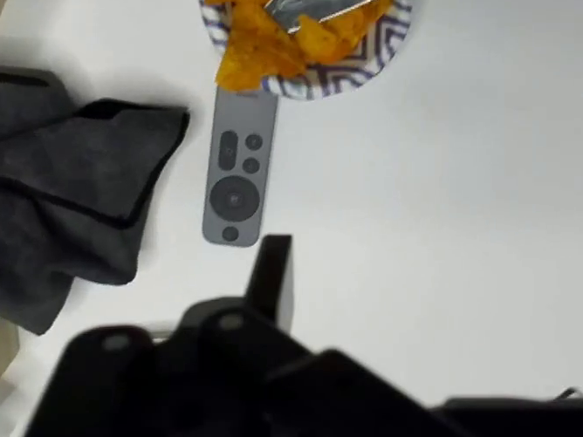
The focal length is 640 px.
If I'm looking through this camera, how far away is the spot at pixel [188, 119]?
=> 48.8 centimetres.
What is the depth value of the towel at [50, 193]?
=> 47.1 centimetres.
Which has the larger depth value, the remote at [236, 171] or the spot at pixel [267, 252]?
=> The remote at [236, 171].
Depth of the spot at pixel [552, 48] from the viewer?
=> 48.9 centimetres.
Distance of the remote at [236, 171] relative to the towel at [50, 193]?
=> 13.8 centimetres.
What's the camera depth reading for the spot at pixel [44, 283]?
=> 49.3 centimetres.
